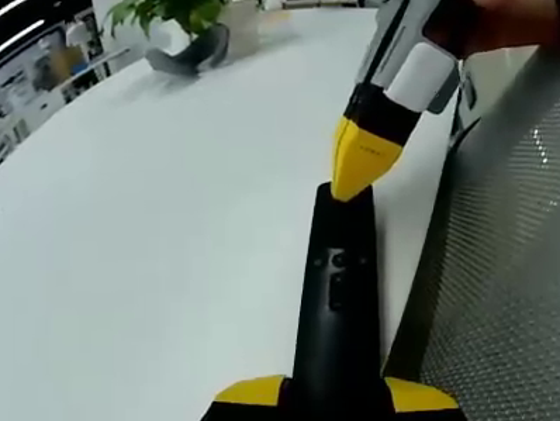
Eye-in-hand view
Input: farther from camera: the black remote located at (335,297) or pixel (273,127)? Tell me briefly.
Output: Pixel (273,127) is further.
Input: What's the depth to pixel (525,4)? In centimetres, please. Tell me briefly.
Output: Pixel (525,4) sits about 10 centimeters away.
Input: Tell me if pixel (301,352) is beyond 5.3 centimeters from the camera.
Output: yes
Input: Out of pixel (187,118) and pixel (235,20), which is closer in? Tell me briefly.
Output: That would be pixel (187,118).
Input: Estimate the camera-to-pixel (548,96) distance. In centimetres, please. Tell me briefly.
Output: 11 centimeters or so.
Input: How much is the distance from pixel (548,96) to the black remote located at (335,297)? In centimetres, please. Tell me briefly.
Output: I'd say 17 centimeters.
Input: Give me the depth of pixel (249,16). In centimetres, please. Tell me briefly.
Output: About 55 centimeters.
